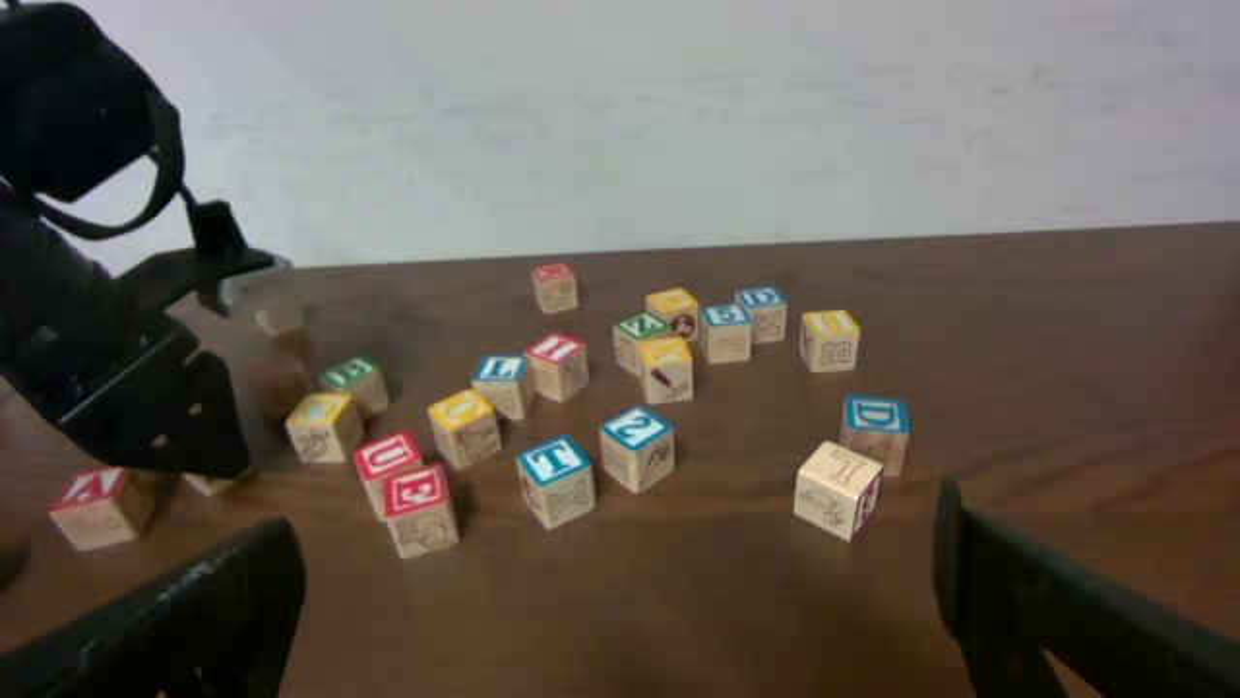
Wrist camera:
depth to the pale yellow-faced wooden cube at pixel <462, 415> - 360 mm
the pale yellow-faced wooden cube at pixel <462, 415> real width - 39 mm
